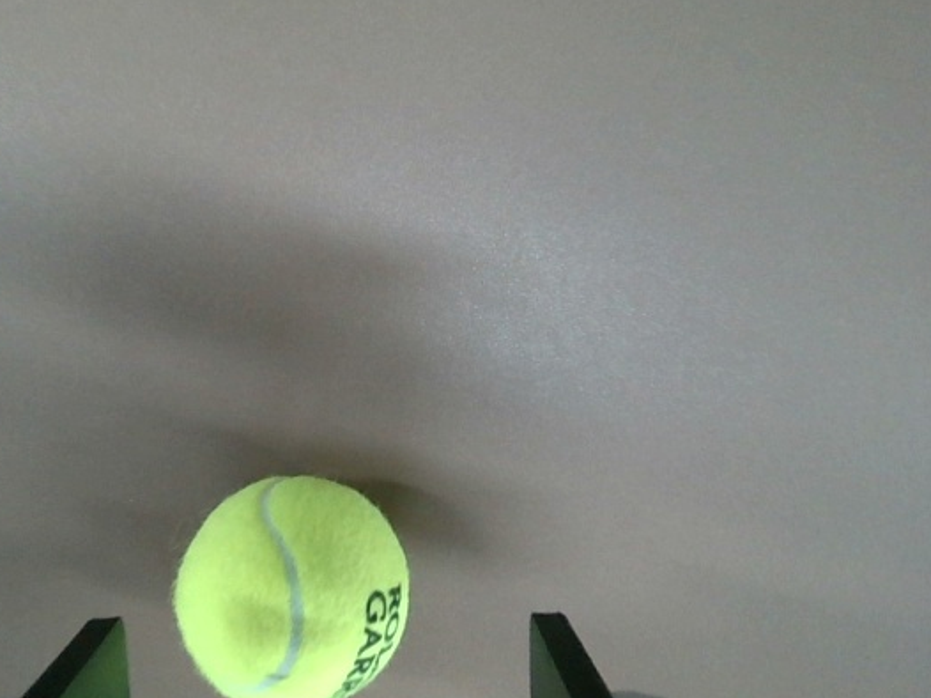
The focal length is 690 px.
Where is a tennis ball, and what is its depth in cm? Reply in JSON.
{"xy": [292, 574], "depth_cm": 17.5}
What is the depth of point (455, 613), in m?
0.233
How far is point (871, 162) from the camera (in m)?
0.210
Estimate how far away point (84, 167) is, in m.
0.214
